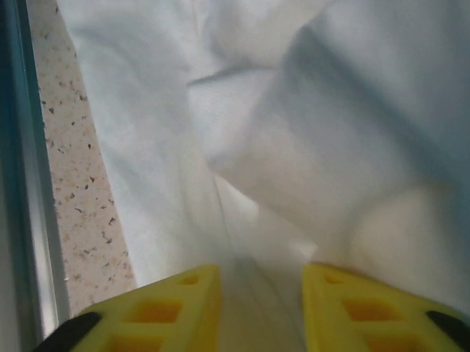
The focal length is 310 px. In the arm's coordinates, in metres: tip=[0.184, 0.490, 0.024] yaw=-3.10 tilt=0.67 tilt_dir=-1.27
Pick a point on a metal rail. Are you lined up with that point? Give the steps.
Metal rail: pixel (32, 233)
Spot straight below the gripper: (265, 275)
Offset right in the image ≈ -0.101 m
Offset up in the image ≈ 0.012 m
Image right, in the arm's axes = (cos(yaw), sin(yaw)) = (cos(-3.10), sin(-3.10)) = (-0.999, -0.042)
Image up, in the arm's axes = (-sin(yaw), cos(yaw)) = (0.042, -0.999)
Move = offset right * image right + offset up * image up = -0.101 * (-0.999, -0.042) + 0.012 * (0.042, -0.999) = (0.101, -0.008) m
Target = tip + move = (0.184, 0.490) + (0.101, -0.008) = (0.285, 0.482) m
Length of the move = sqrt(0.101^2 + (-0.008)^2) = 0.101 m
Lined up (within 0.02 m)? 0.101 >= 0.02, so no
